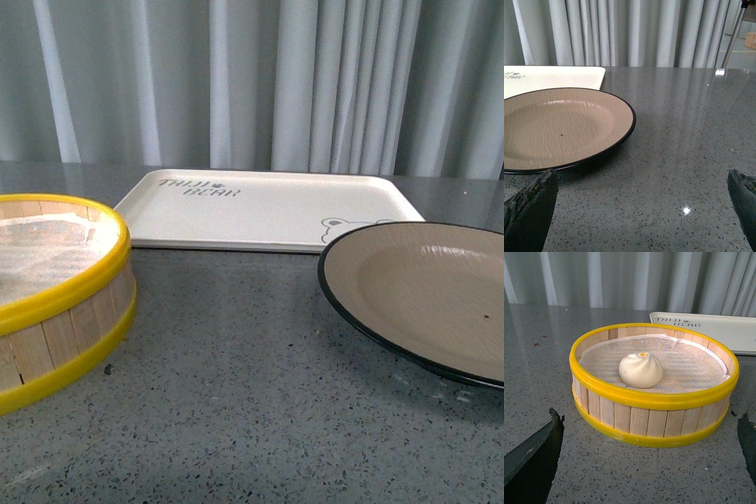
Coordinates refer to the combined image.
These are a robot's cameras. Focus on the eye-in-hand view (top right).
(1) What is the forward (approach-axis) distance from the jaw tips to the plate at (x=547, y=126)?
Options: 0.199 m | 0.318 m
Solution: 0.199 m
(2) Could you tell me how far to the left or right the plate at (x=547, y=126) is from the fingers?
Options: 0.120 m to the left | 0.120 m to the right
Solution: 0.120 m to the left
